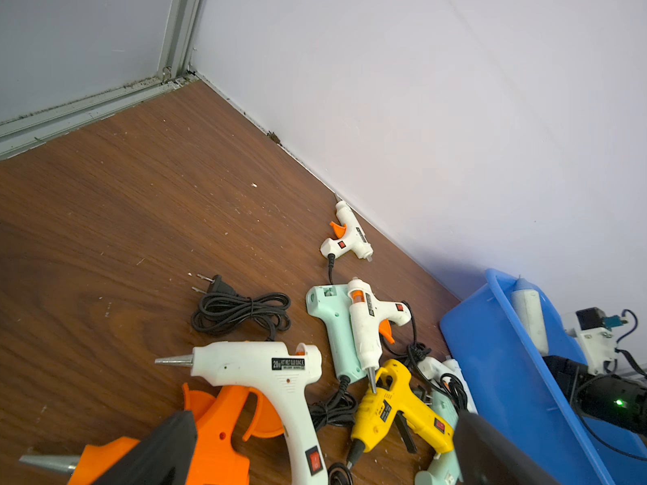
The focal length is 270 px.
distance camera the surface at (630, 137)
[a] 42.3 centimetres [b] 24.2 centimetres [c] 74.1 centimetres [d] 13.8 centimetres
a
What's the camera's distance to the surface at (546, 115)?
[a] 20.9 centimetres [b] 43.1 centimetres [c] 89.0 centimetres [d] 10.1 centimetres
b
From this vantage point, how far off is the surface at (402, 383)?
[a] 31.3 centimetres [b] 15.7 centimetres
a
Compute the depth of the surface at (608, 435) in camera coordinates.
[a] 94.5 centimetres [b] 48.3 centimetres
b
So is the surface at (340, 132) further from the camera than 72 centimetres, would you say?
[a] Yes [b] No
b
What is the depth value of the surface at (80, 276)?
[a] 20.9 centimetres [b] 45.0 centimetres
a
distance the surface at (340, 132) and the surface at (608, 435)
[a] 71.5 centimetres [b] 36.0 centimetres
a
